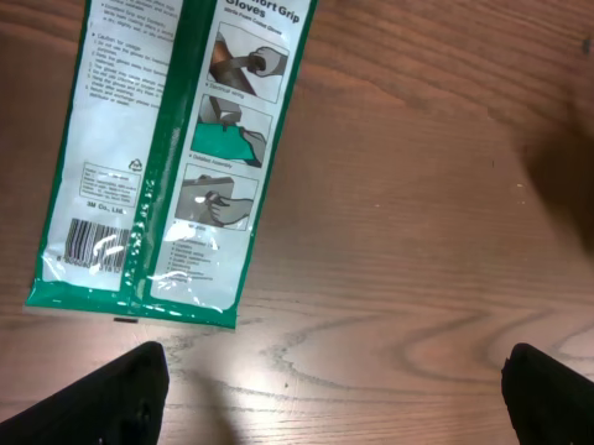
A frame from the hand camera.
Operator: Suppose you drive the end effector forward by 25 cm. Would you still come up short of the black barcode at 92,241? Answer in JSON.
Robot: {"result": false}
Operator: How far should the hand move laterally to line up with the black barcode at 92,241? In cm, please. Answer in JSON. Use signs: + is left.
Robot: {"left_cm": 15.9}
